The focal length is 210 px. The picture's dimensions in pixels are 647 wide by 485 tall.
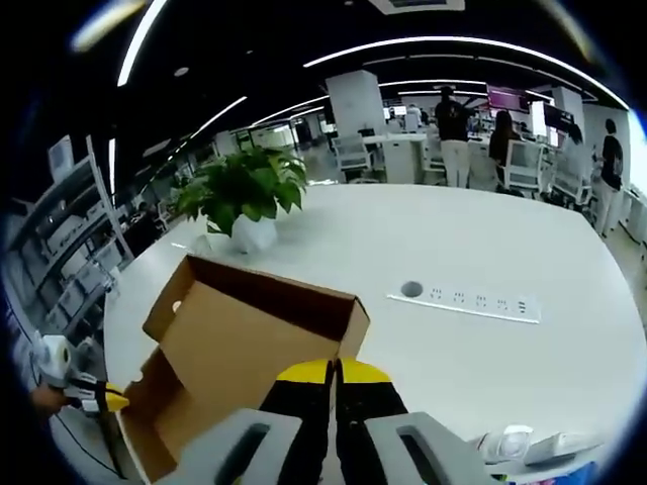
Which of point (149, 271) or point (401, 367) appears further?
point (149, 271)

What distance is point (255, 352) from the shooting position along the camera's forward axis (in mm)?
181

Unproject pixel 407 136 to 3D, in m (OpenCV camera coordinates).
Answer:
(1.094, -1.803, 2.630)

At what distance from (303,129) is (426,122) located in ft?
10.39

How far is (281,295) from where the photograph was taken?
0.19 metres

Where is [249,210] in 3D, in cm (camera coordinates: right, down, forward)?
(-19.7, -11.5, 46.5)

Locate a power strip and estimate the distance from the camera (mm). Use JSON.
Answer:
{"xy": [467, 301], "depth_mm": 310}

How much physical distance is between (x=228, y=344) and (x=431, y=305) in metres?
0.31

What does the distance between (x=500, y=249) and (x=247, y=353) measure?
53.2 cm

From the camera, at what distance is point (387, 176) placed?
9.373ft

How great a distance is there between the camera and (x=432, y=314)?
0.31m

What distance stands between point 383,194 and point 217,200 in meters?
0.59

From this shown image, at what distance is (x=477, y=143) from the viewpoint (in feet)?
6.13

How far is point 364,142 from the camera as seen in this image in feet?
8.98

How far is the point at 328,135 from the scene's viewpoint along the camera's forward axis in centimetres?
496.4

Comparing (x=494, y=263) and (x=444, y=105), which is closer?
(x=494, y=263)

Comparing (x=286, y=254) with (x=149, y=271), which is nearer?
(x=286, y=254)

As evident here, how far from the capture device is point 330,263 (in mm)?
488
